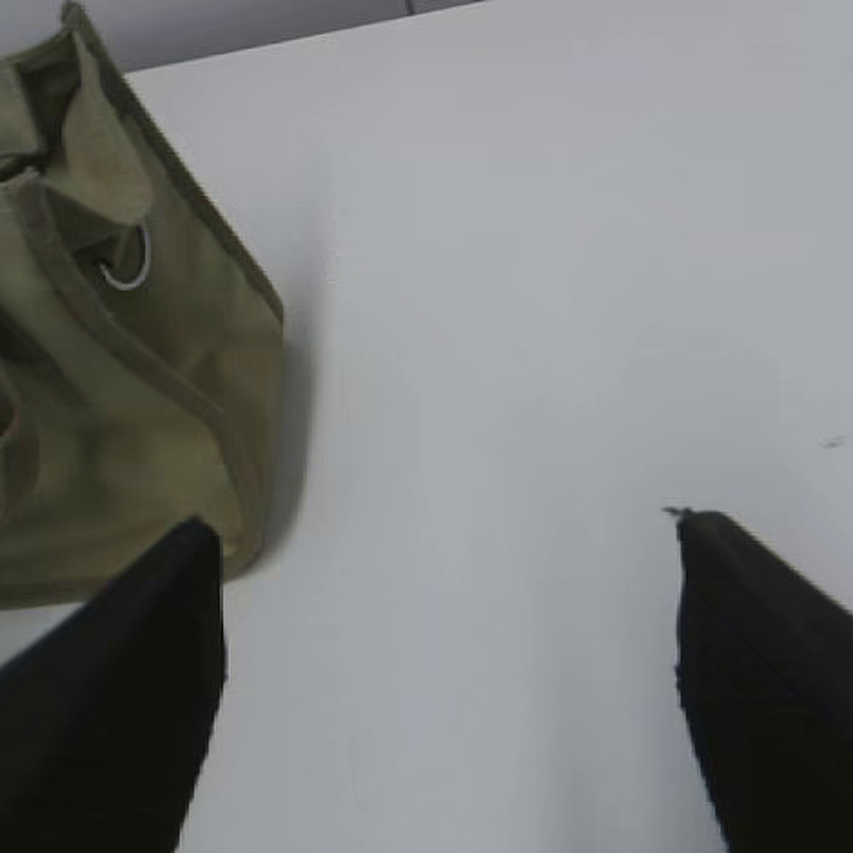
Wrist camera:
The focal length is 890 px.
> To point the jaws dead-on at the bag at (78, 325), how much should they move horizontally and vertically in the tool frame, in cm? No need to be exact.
left by 12 centimeters; down by 3 centimeters
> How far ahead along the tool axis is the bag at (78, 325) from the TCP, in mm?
192 millimeters
